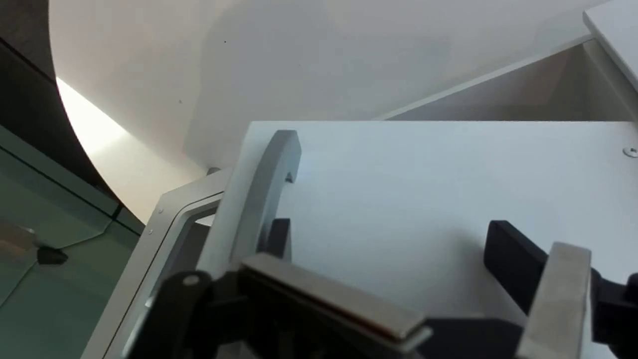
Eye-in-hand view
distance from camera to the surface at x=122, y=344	0.347 m
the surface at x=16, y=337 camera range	1.322 m
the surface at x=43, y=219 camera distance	1.367 m
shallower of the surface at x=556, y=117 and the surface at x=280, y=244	the surface at x=280, y=244
